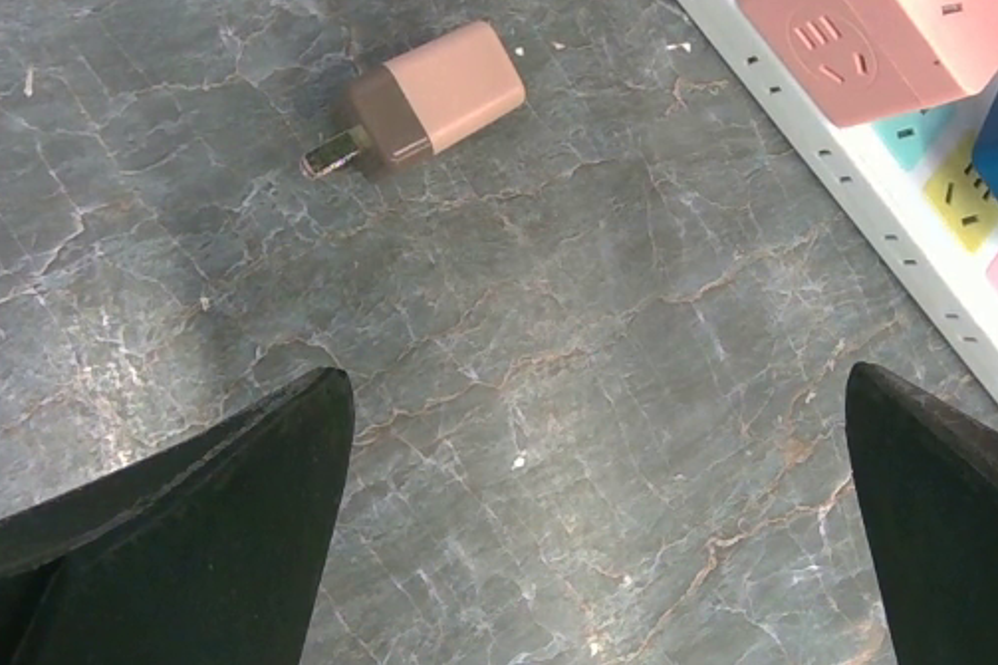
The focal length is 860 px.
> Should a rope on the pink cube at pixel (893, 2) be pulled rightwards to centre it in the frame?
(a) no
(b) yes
(a)
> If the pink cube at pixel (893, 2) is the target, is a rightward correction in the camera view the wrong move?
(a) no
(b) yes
(a)
